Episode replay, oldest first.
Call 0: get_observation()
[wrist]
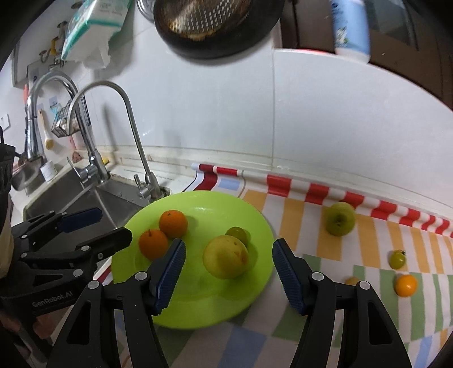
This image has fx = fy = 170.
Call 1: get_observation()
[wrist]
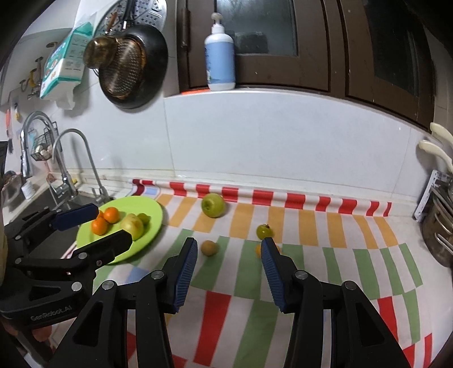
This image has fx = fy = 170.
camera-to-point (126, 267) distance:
0.247 metres
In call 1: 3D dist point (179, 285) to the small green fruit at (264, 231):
0.238 metres
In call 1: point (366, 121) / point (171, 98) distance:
0.419 metres
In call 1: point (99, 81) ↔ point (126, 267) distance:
0.451 metres
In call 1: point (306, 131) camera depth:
0.304 metres
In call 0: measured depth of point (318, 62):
0.165 metres
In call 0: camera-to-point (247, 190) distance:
0.322 metres
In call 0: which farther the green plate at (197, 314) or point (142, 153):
point (142, 153)
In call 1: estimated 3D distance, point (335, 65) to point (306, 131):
0.192 metres
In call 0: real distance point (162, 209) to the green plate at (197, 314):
0.178 metres
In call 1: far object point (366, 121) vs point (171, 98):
point (171, 98)
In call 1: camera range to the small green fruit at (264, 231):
0.295 metres
